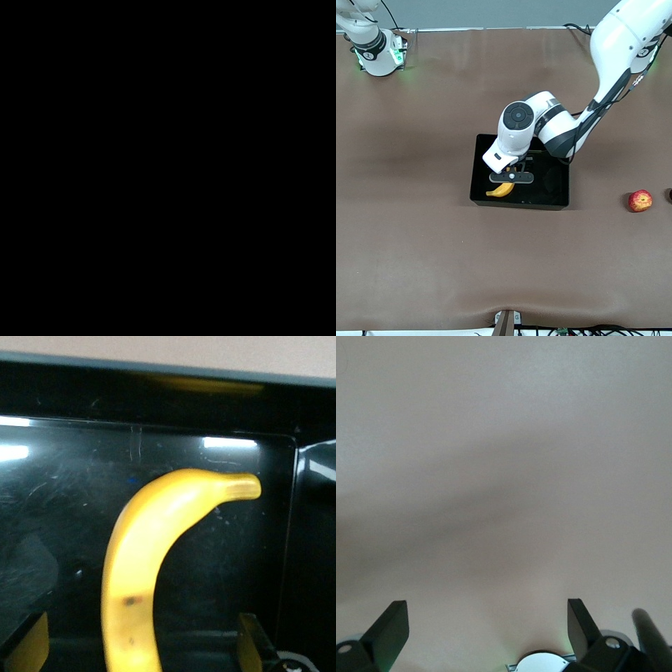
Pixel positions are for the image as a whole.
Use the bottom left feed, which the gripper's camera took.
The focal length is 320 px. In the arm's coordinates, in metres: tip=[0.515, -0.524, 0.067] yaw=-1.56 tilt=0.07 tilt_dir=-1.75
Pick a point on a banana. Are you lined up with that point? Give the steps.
Banana: pixel (135, 581)
Where the gripper would land: (142, 607)
Error right in the image ≈ -0.004 m
Error up in the image ≈ 0.017 m
Image right, in the arm's axes = (cos(yaw), sin(yaw)) = (cos(-1.56), sin(-1.56)) = (0.011, -1.000)
Image up, in the arm's axes = (-sin(yaw), cos(yaw)) = (1.000, 0.011)
Move = error right × image right + error up × image up = -0.004 × (0.011, -1.000) + 0.017 × (1.000, 0.011) = (0.017, 0.004) m
New position = tip + move = (0.515, -0.524) + (0.017, 0.004) = (0.532, -0.520) m
Length of the move = √(0.017² + 0.004²) = 0.017 m
Lined up (within 0.02 m)? 0.017 < 0.02, so yes
